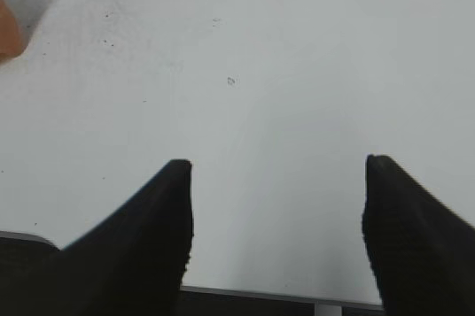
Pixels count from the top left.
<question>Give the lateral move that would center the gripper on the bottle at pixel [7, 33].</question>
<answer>24 cm left</answer>
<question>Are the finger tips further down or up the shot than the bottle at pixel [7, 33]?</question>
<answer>down</answer>
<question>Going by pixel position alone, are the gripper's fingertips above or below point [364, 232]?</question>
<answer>above</answer>
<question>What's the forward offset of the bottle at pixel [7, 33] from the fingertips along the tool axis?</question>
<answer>28 cm</answer>
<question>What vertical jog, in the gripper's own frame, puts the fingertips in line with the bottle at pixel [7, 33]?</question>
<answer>3 cm down</answer>
